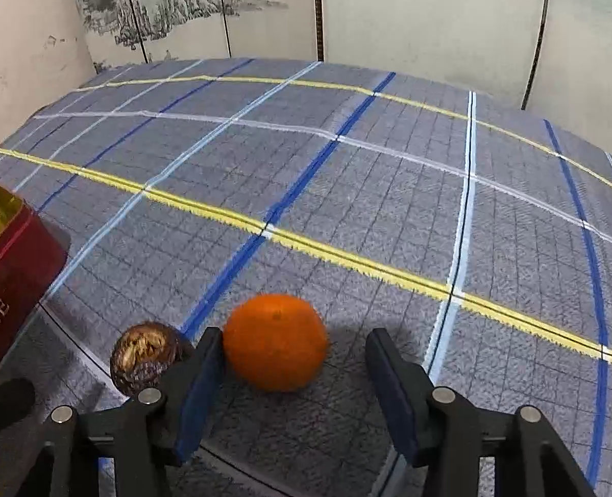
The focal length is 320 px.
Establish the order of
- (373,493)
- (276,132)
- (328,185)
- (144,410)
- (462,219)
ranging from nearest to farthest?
1. (144,410)
2. (373,493)
3. (462,219)
4. (328,185)
5. (276,132)

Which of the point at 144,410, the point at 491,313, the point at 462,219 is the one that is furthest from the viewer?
the point at 462,219

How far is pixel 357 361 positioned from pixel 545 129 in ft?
1.15

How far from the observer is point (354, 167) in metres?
0.21

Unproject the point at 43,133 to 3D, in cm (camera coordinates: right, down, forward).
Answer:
(-40.5, -18.3, 33.5)

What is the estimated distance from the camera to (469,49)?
49.8 cm

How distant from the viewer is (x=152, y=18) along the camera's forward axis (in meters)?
0.92

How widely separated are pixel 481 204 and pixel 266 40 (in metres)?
0.86

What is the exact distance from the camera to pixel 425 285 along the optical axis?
5.65 inches

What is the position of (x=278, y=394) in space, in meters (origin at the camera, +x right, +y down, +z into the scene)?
(-0.010, 0.057, 0.113)

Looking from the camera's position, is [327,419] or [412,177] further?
[412,177]

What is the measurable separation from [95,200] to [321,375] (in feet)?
0.69

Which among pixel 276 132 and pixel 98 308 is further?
pixel 276 132

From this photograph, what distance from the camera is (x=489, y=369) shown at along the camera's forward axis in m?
0.11

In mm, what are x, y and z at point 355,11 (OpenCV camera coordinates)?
(114, -526, 546)

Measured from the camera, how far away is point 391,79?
1.081ft

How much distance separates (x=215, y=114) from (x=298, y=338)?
0.840 ft

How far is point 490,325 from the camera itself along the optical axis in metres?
0.13

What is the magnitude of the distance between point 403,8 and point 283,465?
0.74 m

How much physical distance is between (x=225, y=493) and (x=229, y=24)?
1169mm

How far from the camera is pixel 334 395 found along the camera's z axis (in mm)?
113

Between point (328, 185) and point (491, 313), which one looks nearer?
point (491, 313)

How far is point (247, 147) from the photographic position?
0.755 feet
